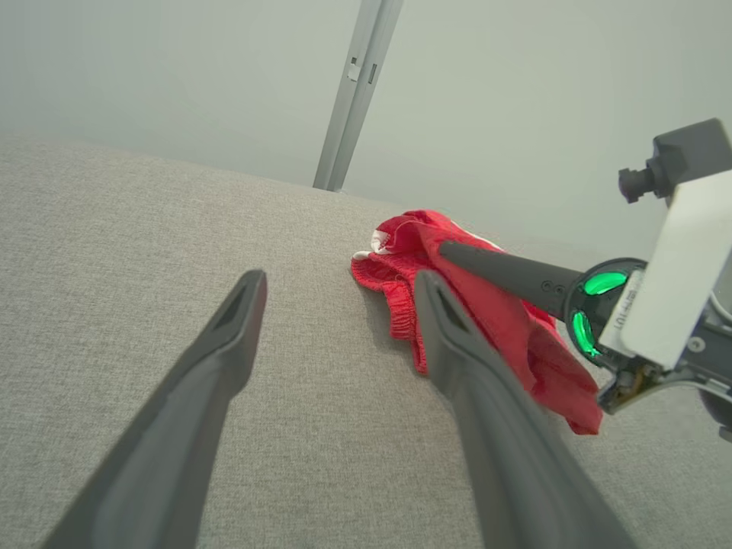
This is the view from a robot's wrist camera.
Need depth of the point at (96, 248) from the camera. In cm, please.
Around 24.7 centimeters.
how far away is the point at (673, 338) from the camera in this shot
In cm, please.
Around 13.1 centimeters.
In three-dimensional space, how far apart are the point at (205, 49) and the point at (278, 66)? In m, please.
Around 0.128 meters.
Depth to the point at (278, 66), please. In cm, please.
Around 64.1 centimeters.
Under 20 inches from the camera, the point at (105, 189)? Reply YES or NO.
YES.
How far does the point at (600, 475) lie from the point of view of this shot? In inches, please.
Around 10.2 inches.
